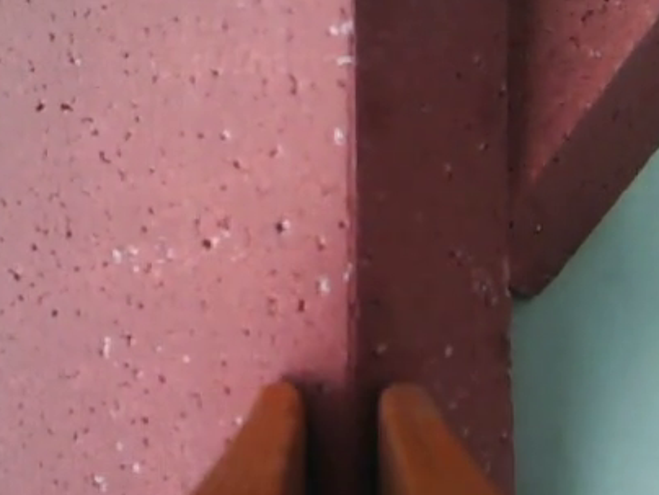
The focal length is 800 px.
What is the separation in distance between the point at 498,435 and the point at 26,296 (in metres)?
0.093

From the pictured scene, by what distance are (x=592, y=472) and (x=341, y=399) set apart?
0.101 meters

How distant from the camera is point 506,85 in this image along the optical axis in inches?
5.71

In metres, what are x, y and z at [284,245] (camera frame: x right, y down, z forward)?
(-0.007, 0.000, 0.119)

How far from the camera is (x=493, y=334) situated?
142mm

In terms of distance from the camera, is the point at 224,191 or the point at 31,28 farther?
the point at 31,28

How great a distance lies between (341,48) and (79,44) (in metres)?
0.058

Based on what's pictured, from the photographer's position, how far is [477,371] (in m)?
0.137

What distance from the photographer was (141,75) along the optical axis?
0.136 meters

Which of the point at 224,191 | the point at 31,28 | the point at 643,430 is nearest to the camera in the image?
the point at 224,191

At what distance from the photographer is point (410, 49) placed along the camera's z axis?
12.2 cm

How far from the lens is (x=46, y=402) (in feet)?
0.506

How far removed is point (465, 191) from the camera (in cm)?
13.5

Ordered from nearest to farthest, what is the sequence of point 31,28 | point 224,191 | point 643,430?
point 224,191, point 31,28, point 643,430

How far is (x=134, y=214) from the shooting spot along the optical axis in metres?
0.138

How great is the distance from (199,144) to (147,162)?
13 mm

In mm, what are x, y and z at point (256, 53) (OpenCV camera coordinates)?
(-11, -29, 121)

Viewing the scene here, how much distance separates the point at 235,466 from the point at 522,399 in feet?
0.396

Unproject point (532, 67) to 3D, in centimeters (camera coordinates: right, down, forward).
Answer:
(4.0, -3.6, 15.9)

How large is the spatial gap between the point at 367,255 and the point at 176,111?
0.042m

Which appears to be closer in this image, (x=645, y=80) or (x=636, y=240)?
(x=645, y=80)

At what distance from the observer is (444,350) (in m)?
0.129

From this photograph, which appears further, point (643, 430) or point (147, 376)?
point (643, 430)
